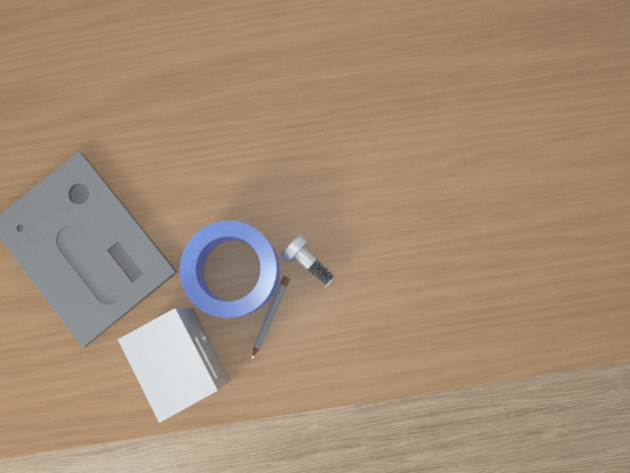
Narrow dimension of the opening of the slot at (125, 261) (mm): 17 mm
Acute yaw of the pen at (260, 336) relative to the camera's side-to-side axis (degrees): 67 deg
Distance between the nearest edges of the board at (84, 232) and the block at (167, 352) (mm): 34 mm
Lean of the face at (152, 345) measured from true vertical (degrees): 90 deg
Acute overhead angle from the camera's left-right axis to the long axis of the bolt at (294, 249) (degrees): 43 deg
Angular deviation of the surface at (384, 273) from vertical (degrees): 90 deg
